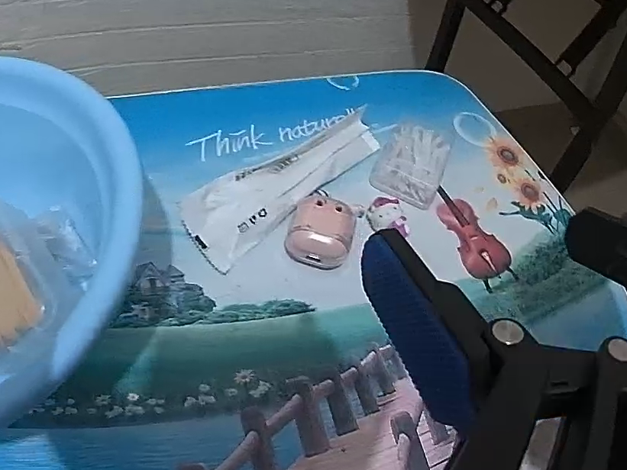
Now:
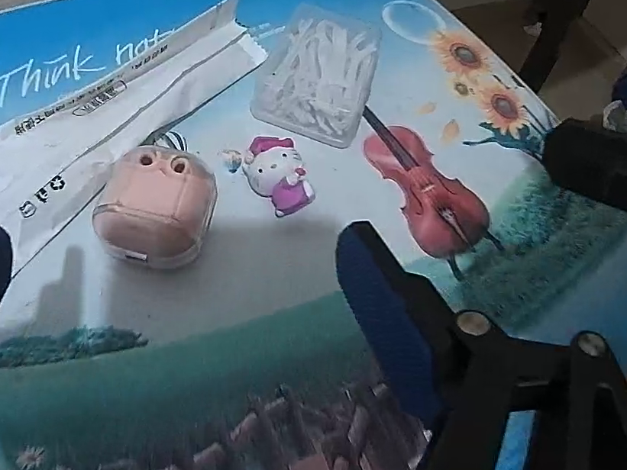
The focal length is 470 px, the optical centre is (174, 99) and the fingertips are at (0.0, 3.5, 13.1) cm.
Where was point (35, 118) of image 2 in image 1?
[246, 172]
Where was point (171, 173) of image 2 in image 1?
[335, 212]
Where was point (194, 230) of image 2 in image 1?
[347, 246]
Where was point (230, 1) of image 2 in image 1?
[361, 110]
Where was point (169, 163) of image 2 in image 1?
[333, 206]
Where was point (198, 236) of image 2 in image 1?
[348, 250]
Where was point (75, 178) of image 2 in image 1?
[274, 211]
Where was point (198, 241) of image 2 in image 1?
[347, 253]
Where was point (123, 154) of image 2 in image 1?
[300, 199]
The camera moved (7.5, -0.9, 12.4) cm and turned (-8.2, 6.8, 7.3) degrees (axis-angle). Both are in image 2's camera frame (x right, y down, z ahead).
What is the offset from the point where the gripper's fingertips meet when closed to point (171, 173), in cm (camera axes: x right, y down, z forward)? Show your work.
In image 1: (335, 212)
Lens distortion: too large to triangulate
Depth: about 17.3 cm
Right of the camera = (x - centre x) * depth / focal length = (171 - 174) * 17.3 / 470 = -0.1 cm
Down from the camera = (y - centre y) * depth / focal length = (173 - 99) * 17.3 / 470 = 2.7 cm
Offset = (right, down, depth) - fingertips = (-0.1, 2.7, 17.3) - (0.0, 3.5, 13.1) = (-0.1, -0.8, 4.2) cm
Between the fingers? no
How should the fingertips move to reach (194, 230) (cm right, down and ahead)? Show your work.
In image 1: (347, 246)
Lens distortion: too large to triangulate
Depth: about 16.2 cm
Right of the camera = (x - centre x) * depth / focal length = (194 - 174) * 16.2 / 470 = 0.7 cm
Down from the camera = (y - centre y) * depth / focal length = (230 - 99) * 16.2 / 470 = 4.5 cm
Offset = (right, down, depth) - fingertips = (0.7, 4.5, 16.2) - (0.0, 3.5, 13.1) = (0.7, 1.0, 3.1) cm
Between the fingers? no
